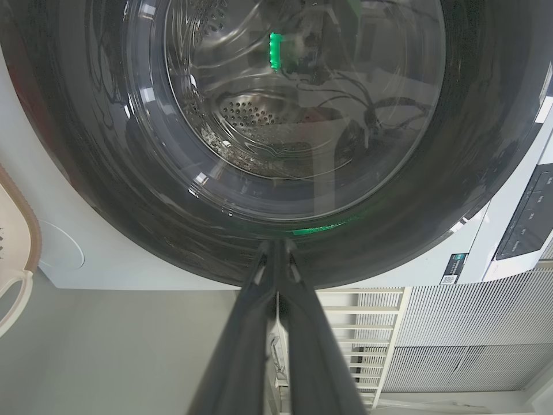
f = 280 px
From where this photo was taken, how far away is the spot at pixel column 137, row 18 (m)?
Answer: 0.257 m
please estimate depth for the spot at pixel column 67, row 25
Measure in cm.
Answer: 23.1 cm
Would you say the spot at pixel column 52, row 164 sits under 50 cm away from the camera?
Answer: yes
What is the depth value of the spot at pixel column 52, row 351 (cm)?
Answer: 52.5 cm
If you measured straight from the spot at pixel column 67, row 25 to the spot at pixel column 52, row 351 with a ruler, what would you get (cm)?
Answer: 57.9 cm
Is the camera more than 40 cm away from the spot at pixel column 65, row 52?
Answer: no
